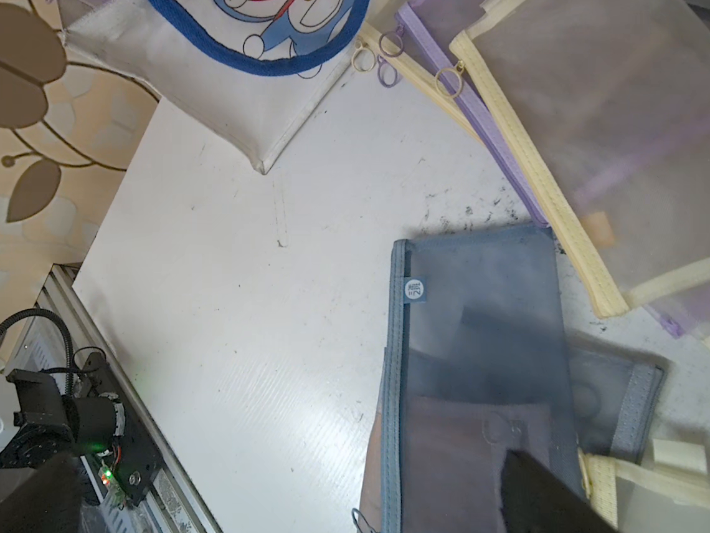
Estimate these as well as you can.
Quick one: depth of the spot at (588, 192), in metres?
Close to 0.333 m.

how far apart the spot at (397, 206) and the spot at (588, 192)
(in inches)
I get 5.6 in.

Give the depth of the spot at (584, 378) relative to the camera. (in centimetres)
31.5 cm.

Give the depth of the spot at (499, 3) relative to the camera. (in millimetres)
Approximately 344 mm.

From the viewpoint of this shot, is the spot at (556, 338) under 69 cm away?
Yes

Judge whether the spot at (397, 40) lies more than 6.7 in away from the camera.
Yes

